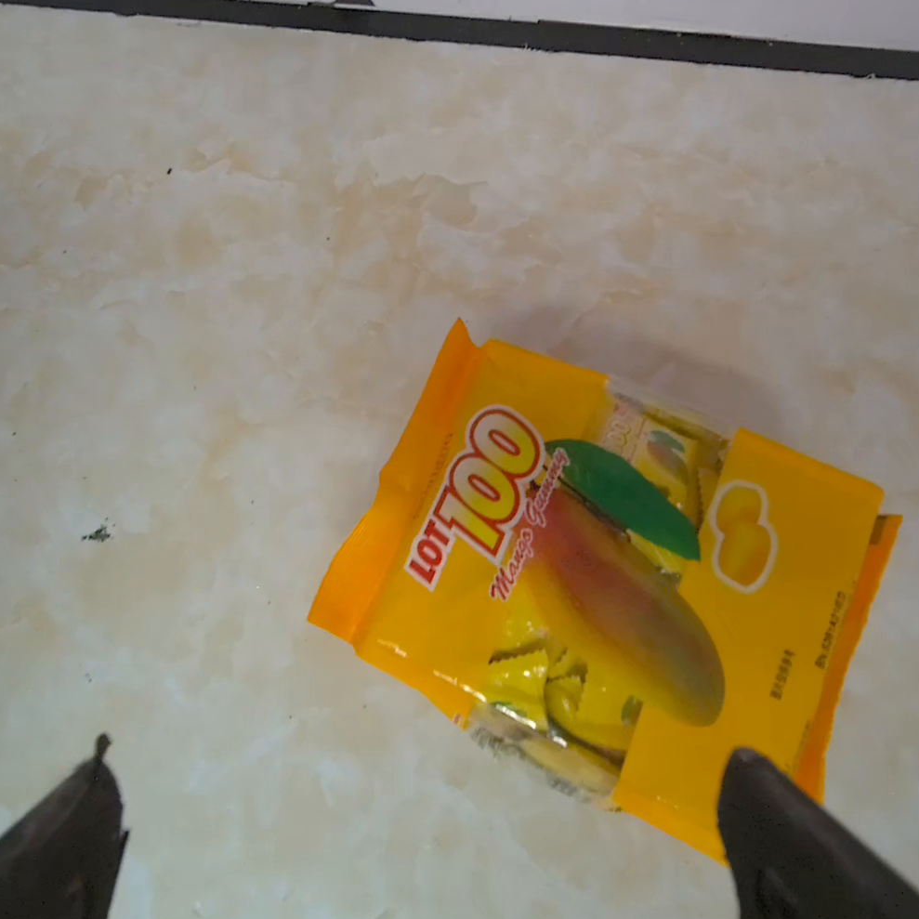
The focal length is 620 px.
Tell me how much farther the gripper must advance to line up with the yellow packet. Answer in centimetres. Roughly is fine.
About 11 centimeters, forward only.
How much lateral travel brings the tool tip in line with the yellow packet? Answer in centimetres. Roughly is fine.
That's 7 centimeters right.
